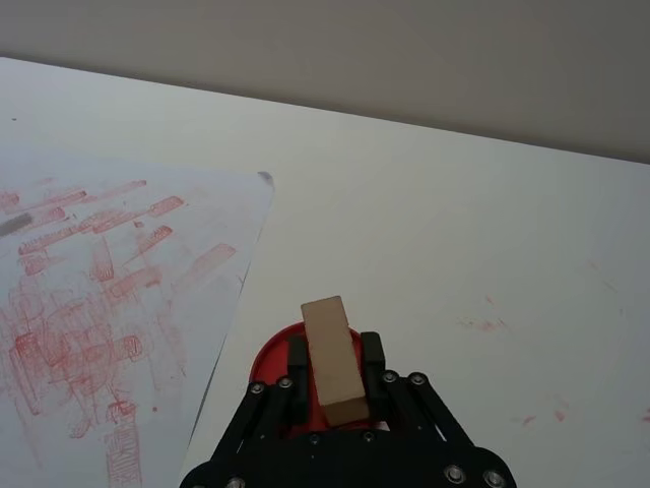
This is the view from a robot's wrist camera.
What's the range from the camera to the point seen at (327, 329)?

Maybe 16.4 centimetres.

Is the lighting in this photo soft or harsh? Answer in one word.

Soft

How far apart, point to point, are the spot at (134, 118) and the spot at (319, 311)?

Around 25.7 centimetres, point to point.

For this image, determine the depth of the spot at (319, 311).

Close to 17.0 centimetres.

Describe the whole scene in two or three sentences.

A black gripper holds a light brown rectangular block above a round red object on a white surface. To the left lies a sheet of white paper covered in red scribbles and marks, and there are a few faint red smudges on the surface to the right. A plain greyish wall runs along the back.

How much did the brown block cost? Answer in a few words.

Can't tell from the photo.

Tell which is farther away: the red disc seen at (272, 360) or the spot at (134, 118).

It's the spot at (134, 118).

